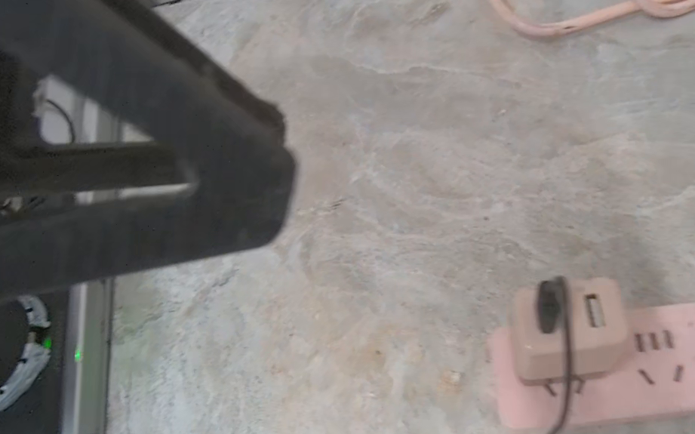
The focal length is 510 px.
Tell me the distance between the camera and the point at x=96, y=307. Tell me briefly.
Close to 329 mm.

Camera-to-point at x=487, y=9 range? Tell me briefly.
355 mm.

What's the depth of the point at x=285, y=429 in this frame? Tell me briefly.
263 mm from the camera.

What's the depth of the point at x=362, y=182 in this frame? Answer in a sentence.
Its depth is about 319 mm.

